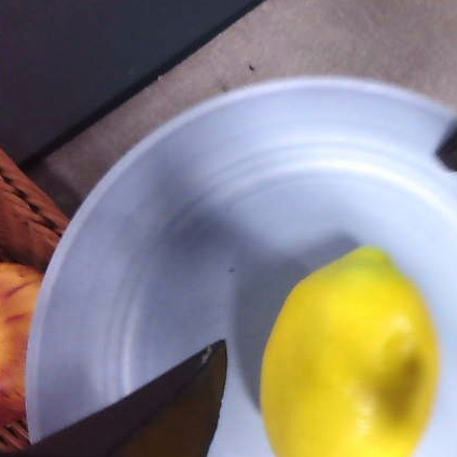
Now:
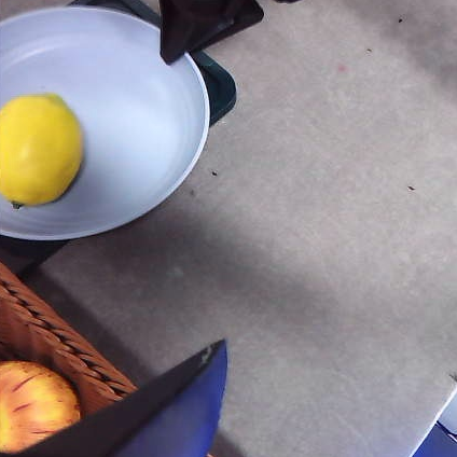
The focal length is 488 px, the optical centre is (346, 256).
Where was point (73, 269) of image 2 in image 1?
[84, 167]
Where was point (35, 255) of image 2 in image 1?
[39, 146]
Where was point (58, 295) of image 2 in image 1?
[66, 195]
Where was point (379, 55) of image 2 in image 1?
out of view
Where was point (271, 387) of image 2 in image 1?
hidden
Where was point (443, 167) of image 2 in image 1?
out of view
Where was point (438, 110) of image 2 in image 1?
out of view
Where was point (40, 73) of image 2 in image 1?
out of view
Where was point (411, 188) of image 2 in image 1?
out of view
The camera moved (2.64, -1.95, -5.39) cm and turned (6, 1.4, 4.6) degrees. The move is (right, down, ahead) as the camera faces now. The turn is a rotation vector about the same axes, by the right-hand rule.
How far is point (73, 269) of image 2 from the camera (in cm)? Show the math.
In image 1: (84, 167)
Lens distortion: small
Corrected for the turn = (84, 167) rotated by (-6, -1.4, -4.6) degrees = (67, 240)
Parallax in y = 240 - 269 = -29 px
Pixels from centre = 240 - 256 = -16 px
Depth = (focal length × move down - pixels from centre × move ahead) / parallax = (488 × (-1.95) - (-16) × (-5.39)) / (-29) = (-951.6 - 86.24) / (-29) = -1037.84 / (-29) = 35.8 cm
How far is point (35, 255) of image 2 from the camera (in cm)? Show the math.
In image 1: (39, 146)
Lens distortion: small
Corrected for the turn = (39, 146) rotated by (-6, -1.4, -4.6) degrees = (21, 223)
Parallax in y = 223 - 255 = -32 px
Pixels from centre = 223 - 256 = -33 px
Depth = (focal length × move down - pixels from centre × move ahead) / parallax = (488 × (-1.95) - (-33) × (-5.39)) / (-32) = (-951.6 - 177.87) / (-32) = -1129.47 / (-32) = 35.3 cm
